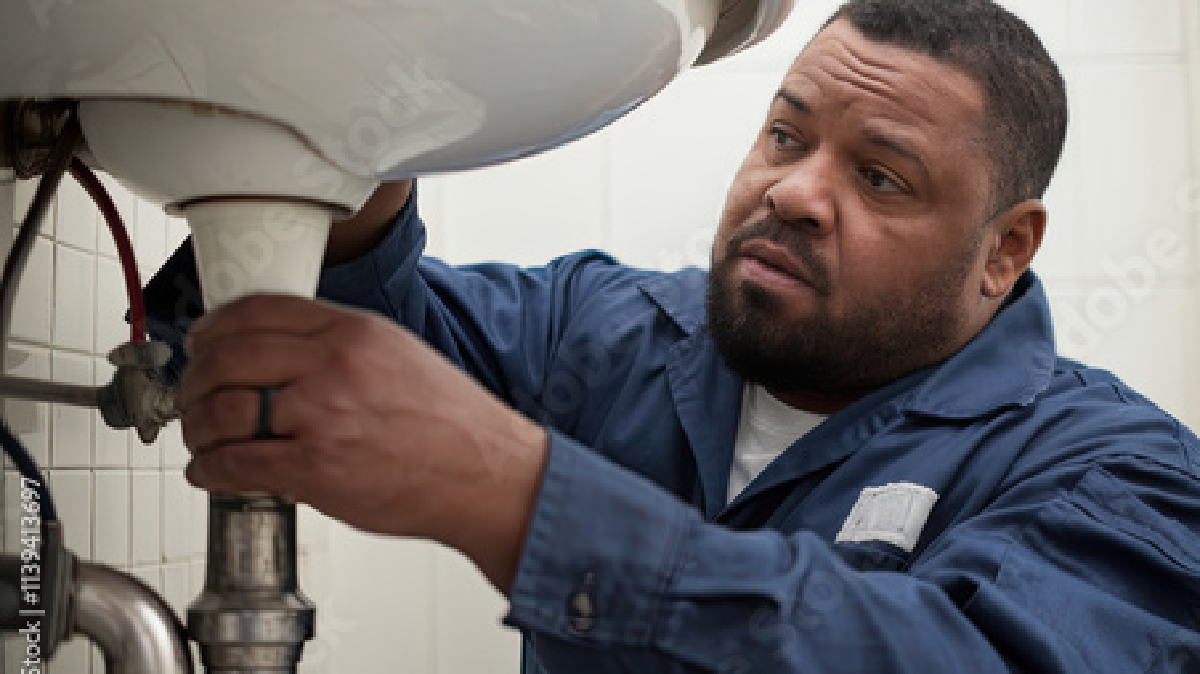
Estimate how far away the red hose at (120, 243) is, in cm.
68.4
